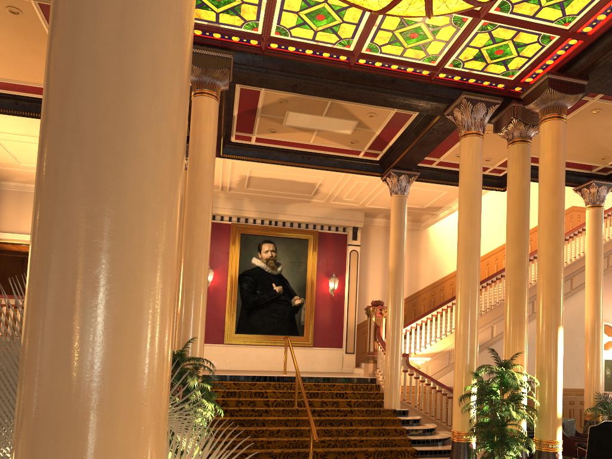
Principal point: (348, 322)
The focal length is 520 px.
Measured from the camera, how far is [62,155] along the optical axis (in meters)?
1.21

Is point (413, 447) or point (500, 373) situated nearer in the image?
point (500, 373)

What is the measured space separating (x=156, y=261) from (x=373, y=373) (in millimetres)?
10656

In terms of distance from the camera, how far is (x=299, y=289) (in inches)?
599

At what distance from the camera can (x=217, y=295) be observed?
14651mm

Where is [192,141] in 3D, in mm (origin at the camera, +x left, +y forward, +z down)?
(2066, 6825, -2374)

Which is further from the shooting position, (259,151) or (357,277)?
(357,277)

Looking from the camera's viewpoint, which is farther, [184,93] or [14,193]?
[14,193]

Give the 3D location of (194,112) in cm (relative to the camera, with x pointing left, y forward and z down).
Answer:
(205, 685, -277)

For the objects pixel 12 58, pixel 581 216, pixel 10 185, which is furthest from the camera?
pixel 581 216

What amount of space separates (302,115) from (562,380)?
620cm

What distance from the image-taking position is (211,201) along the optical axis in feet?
22.6

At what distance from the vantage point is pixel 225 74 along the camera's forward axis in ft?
22.6

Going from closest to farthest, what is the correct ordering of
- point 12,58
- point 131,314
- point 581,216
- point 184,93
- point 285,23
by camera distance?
point 131,314, point 184,93, point 285,23, point 12,58, point 581,216

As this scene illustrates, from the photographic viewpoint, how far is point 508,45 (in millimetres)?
6982

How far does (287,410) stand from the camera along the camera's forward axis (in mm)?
9988

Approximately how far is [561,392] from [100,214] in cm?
687

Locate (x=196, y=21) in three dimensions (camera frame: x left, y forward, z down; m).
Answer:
(1.97, 6.65, -3.85)

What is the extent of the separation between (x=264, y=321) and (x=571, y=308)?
8310 millimetres

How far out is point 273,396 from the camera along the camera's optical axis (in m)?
10.5

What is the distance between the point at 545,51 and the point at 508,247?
270cm

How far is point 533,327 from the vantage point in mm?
13110

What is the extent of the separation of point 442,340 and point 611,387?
9.31m
